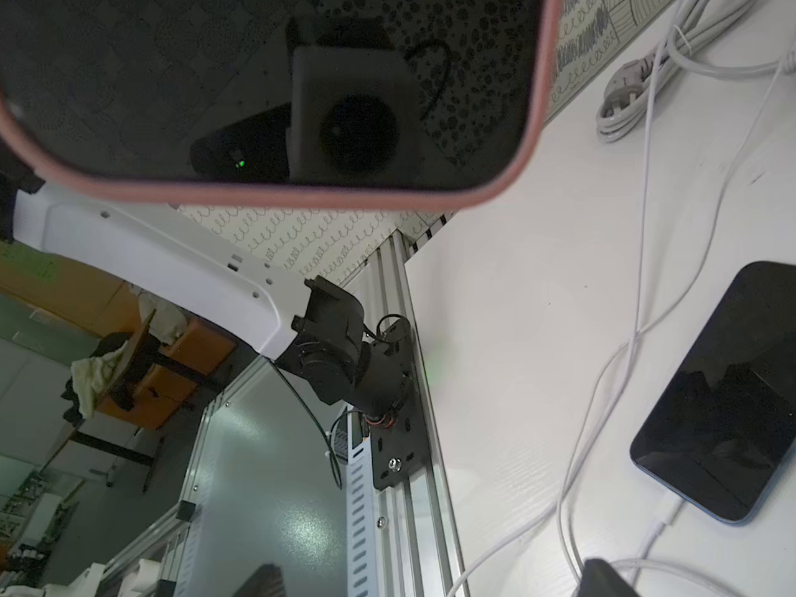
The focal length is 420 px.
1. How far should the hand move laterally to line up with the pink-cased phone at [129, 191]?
Left: 1.6 in.
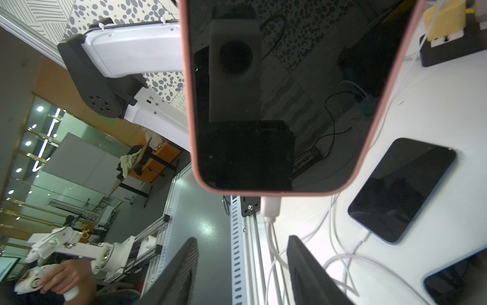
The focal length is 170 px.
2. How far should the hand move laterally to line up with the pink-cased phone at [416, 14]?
Right: 2.1 in.
